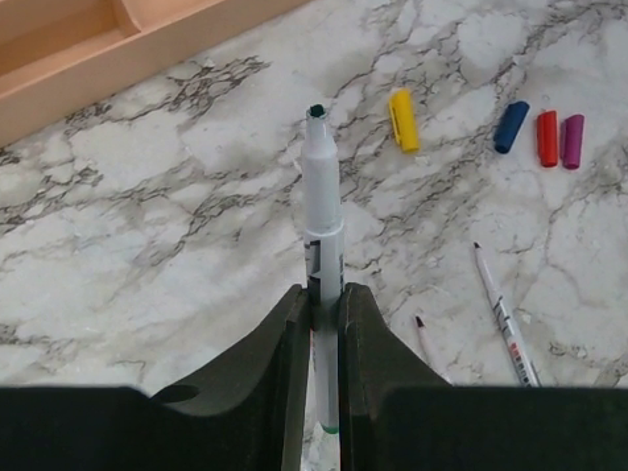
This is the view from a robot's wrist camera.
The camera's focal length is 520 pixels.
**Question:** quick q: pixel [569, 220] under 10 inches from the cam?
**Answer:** no

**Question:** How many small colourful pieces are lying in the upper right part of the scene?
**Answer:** There are four of them.

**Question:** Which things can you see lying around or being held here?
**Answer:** markers, marker caps, a tray, a black gripper

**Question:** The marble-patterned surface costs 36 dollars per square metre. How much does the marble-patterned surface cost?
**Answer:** 36 dollars per square metre

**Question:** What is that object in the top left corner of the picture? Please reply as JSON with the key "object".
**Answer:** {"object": "light brown tray"}

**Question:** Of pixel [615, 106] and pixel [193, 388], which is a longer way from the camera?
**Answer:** pixel [615, 106]

